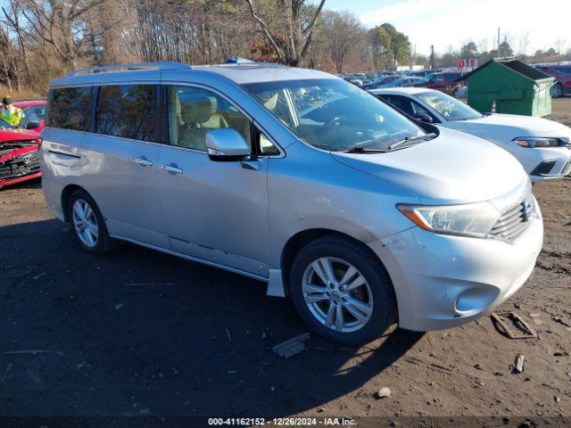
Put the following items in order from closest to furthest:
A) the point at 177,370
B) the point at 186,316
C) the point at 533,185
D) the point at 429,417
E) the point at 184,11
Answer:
1. the point at 429,417
2. the point at 177,370
3. the point at 186,316
4. the point at 533,185
5. the point at 184,11

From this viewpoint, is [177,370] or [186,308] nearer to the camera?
[177,370]

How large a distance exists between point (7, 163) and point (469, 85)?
10045mm

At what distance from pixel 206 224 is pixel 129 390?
1386mm

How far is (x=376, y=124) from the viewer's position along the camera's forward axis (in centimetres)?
401

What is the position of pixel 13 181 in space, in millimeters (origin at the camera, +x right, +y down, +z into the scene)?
(-5049, -605, 9062)

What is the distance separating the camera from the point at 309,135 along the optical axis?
355 cm

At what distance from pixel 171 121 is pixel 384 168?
2.00 m

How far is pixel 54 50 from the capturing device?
32938 millimetres

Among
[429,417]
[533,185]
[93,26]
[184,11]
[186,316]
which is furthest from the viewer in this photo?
[93,26]

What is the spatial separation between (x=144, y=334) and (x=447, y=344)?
2.20 meters

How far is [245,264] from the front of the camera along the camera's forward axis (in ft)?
12.4

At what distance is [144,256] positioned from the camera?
532cm

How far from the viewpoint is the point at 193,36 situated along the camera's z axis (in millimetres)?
25594

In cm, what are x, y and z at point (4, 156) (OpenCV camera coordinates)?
(-513, -105, 891)

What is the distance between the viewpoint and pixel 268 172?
11.2 ft

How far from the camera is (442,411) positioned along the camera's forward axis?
108 inches

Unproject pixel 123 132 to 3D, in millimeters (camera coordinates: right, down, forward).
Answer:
(-1523, -768, 4586)

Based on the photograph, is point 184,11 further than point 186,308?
Yes

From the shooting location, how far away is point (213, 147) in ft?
11.2

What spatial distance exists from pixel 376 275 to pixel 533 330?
1.38 meters

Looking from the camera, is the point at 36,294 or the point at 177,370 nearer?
the point at 177,370

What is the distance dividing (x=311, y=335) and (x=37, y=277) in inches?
119
